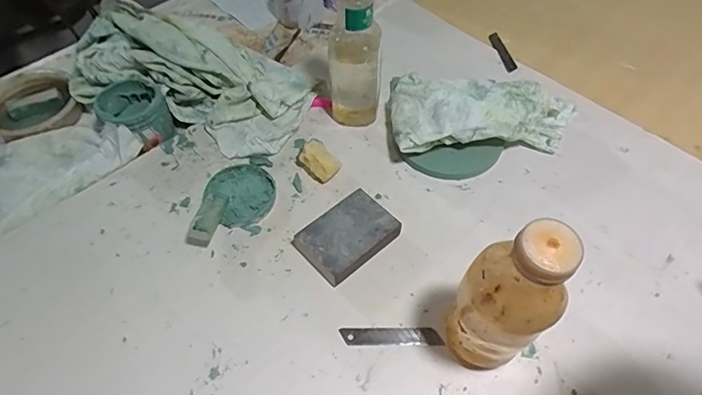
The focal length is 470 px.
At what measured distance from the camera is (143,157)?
591 millimetres

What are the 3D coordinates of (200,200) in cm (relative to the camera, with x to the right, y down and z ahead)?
(-17.9, 0.3, 55.6)

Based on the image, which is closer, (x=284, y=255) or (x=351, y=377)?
(x=351, y=377)

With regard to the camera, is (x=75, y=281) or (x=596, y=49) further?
(x=596, y=49)

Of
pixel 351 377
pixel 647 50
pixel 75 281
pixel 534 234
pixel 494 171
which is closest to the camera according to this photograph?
pixel 534 234

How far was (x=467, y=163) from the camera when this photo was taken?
0.59 meters

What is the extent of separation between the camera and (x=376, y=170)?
58.4cm

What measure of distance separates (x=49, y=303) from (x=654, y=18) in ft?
3.06

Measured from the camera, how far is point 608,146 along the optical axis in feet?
1.98

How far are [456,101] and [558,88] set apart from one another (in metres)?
0.19

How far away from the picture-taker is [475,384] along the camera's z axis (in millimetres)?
442

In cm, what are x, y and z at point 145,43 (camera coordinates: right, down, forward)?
(-26.6, -19.9, 60.5)

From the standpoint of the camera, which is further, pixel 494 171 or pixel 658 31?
pixel 658 31

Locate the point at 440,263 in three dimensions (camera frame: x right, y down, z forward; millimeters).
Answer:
(99, 73, 515)

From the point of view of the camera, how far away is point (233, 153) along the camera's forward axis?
58.9cm

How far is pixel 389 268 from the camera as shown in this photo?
1.675ft

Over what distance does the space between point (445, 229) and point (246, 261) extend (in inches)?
8.96

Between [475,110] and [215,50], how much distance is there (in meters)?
0.34

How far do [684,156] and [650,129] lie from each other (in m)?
0.06

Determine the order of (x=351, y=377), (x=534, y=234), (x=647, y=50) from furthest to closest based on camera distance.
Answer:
(x=647, y=50) → (x=351, y=377) → (x=534, y=234)

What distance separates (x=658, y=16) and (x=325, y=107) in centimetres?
55.9

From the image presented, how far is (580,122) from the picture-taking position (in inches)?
24.66

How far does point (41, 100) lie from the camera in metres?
0.66
